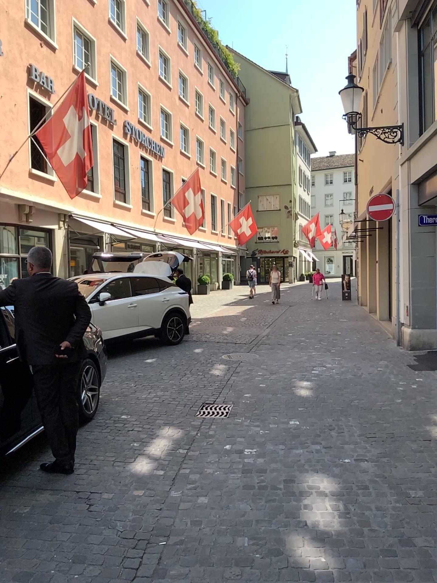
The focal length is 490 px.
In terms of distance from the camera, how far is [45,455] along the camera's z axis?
4262mm

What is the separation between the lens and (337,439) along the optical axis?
4.47 m

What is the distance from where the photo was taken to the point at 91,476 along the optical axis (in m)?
3.85

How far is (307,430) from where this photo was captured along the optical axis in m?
4.77

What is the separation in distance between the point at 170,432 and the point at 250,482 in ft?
4.55

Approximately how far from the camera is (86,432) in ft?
16.0

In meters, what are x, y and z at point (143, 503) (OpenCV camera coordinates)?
(-0.53, 1.48, 3.38)

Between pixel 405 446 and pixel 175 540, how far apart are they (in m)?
2.31

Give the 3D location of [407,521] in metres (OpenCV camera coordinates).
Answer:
(1.16, 1.43, 3.00)

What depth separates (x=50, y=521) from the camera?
124 inches

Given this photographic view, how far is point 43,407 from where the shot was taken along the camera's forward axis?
3.98 metres

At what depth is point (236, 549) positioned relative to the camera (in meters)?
2.81

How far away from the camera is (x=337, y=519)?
307 centimetres

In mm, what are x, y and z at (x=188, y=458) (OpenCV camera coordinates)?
(-264, 1455, 4215)
